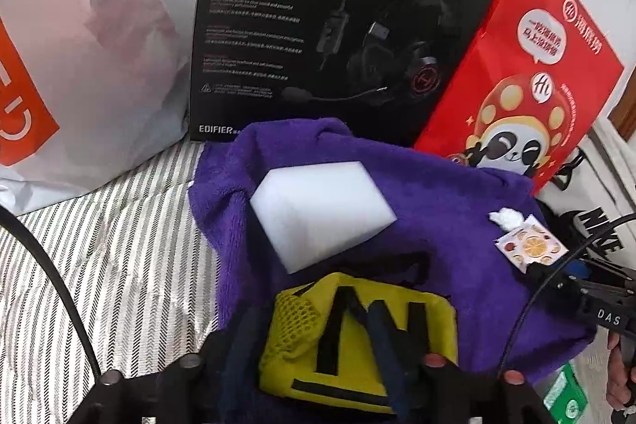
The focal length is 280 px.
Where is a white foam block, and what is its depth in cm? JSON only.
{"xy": [320, 215], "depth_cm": 14.6}
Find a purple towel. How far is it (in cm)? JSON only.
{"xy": [453, 215], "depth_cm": 24.7}
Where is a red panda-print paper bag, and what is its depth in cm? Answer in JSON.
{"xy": [522, 77], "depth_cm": 17.8}
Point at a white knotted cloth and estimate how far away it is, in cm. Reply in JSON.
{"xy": [508, 218], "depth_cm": 25.4}
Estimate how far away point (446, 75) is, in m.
0.191
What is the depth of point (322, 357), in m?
0.125
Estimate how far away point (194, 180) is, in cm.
19.7
